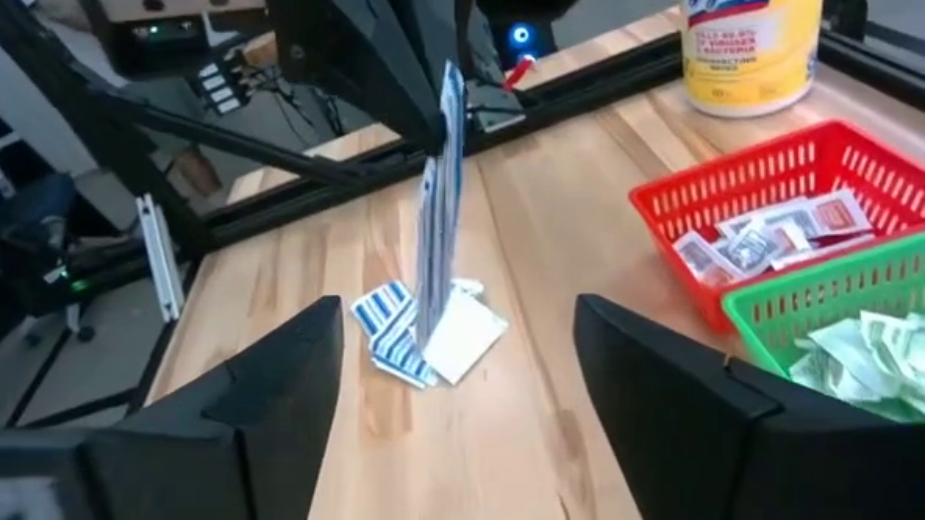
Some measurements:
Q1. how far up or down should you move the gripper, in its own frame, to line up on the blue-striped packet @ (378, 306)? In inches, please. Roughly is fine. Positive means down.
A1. 7

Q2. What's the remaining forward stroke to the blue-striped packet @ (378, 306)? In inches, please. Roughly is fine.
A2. 12

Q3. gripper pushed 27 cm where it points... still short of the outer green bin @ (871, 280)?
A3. no

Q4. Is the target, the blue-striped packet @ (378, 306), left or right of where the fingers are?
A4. left

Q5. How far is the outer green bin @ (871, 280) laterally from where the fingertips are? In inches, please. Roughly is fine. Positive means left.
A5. -9

